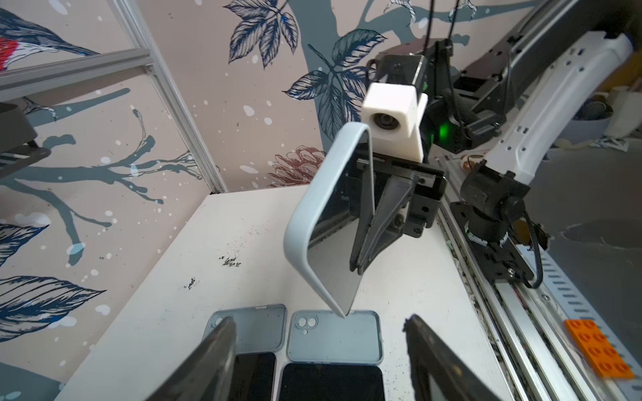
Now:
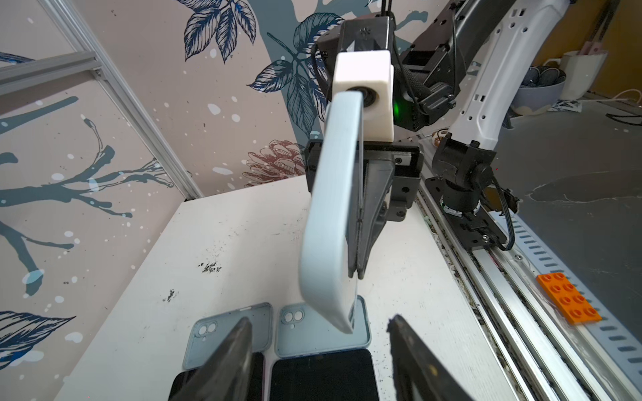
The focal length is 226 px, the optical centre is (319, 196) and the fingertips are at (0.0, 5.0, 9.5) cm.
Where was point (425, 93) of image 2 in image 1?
[472, 118]
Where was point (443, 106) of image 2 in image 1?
[488, 133]
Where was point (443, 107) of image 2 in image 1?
[488, 134]
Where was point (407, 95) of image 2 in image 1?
[453, 118]
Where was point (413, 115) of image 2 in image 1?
[456, 138]
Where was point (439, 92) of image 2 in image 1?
[485, 119]
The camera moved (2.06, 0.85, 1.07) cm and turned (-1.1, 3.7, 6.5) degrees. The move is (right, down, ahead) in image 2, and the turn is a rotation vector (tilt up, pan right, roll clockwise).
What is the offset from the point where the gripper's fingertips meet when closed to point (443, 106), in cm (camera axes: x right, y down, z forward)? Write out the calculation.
In image 1: (488, 133)
Lens distortion: small, but non-square pixels can throw off triangulation
Estimated depth ≈ 25.4 cm
Right of the camera ≈ 13.9 cm
Down from the camera ≈ -9.5 cm
Offset = (right, down, depth) − fingertips = (13.9, -9.5, 25.4) − (0.0, 5.0, 9.5) = (13.9, -14.5, 15.9) cm
Between the fingers? no
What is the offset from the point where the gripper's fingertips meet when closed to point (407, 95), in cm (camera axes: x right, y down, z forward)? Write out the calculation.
In image 1: (453, 118)
Lens distortion: small, but non-square pixels can throw off triangulation
Estimated depth ≈ 24.5 cm
Right of the camera ≈ 9.5 cm
Down from the camera ≈ -10.3 cm
Offset = (right, down, depth) − fingertips = (9.5, -10.3, 24.5) − (0.0, 5.0, 9.5) = (9.5, -15.3, 15.0) cm
Between the fingers? no
